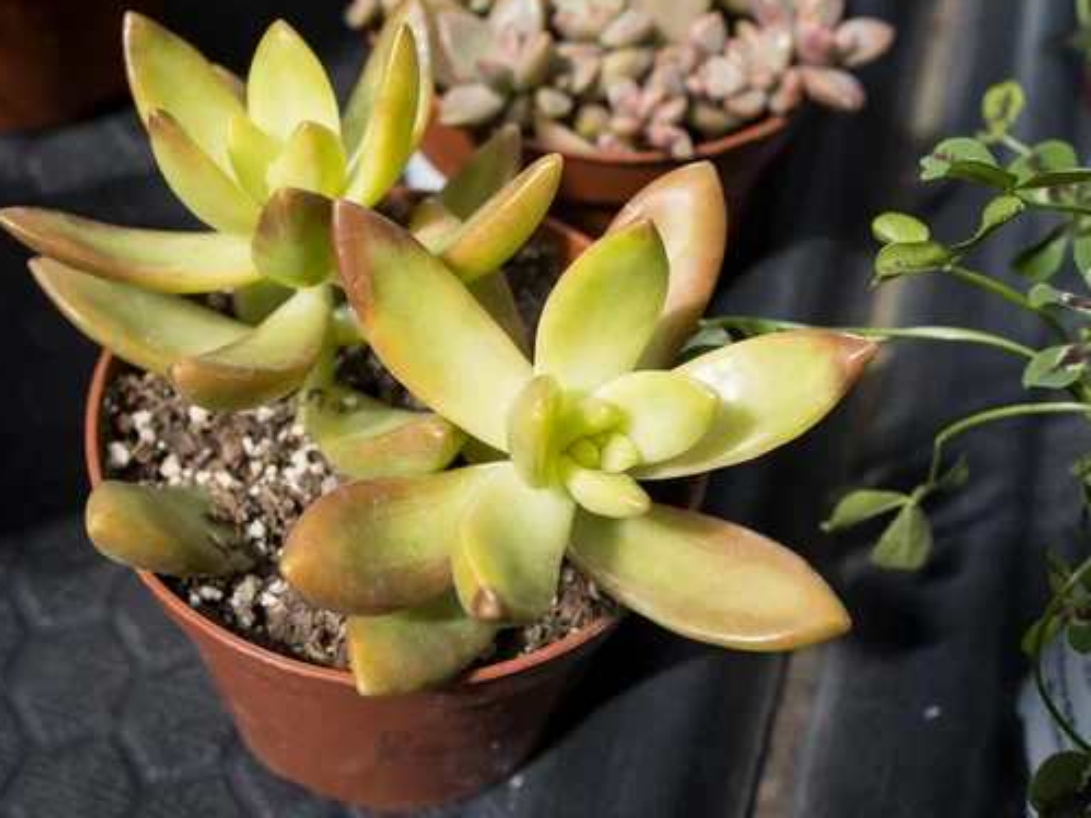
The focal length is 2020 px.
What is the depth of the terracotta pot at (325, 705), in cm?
36.8
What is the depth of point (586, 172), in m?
0.44
